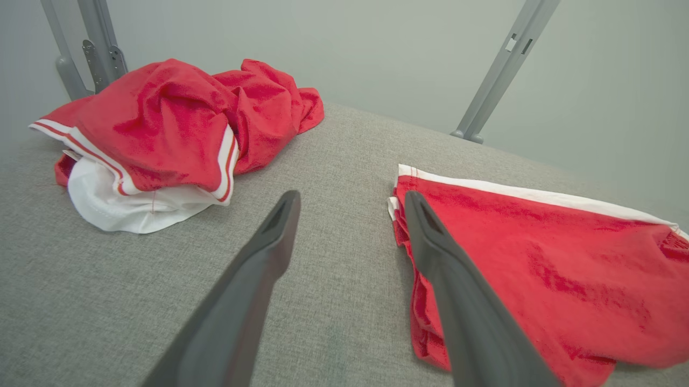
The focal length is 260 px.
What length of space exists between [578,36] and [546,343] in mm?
658

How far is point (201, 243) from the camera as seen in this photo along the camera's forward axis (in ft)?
0.579

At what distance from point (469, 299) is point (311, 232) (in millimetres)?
144

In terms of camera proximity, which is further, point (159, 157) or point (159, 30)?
point (159, 30)

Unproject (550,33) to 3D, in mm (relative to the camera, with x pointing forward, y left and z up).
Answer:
(530, -436, 320)

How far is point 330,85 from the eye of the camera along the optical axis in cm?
66.0

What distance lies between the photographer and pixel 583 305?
0.609ft

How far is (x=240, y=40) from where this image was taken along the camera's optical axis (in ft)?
2.019

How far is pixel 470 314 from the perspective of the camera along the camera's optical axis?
0.065 meters

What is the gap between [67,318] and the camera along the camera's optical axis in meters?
0.133

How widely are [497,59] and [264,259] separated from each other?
690 mm

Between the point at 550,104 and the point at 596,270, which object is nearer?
the point at 596,270

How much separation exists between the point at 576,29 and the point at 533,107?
174 mm

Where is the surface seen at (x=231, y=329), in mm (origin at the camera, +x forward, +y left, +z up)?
(60, 26, -34)

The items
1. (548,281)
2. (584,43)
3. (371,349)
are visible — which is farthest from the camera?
(584,43)

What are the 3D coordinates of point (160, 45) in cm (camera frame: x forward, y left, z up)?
(64.0, 46.1, 35.1)

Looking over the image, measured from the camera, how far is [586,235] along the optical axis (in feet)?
0.775

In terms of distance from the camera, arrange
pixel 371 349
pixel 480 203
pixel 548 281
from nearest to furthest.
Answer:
pixel 371 349, pixel 548 281, pixel 480 203

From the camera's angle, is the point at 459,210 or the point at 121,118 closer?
the point at 121,118

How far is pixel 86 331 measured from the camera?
131 millimetres

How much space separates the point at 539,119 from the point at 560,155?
0.137m

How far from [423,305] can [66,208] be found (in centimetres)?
25.4

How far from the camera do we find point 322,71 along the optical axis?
64.1 centimetres
